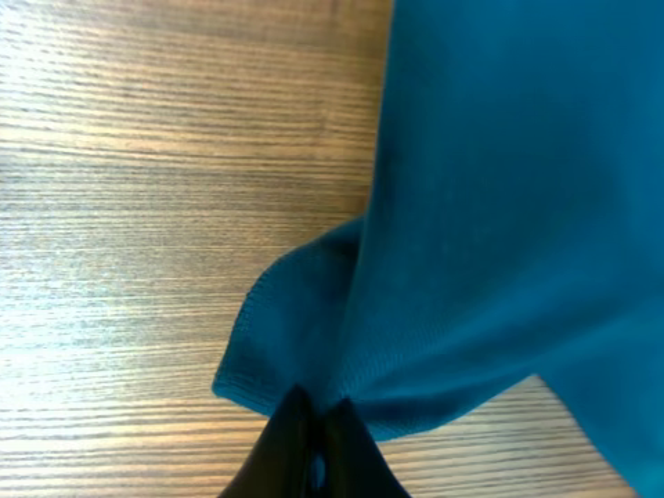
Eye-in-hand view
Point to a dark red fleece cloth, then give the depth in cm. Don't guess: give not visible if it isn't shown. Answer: not visible
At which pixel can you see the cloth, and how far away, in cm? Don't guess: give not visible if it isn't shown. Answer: x=541, y=208, 22 cm
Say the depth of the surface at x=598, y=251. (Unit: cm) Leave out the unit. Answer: 24
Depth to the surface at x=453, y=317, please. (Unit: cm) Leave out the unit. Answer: 22
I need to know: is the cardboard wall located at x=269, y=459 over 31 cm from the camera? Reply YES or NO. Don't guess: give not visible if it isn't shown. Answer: not visible
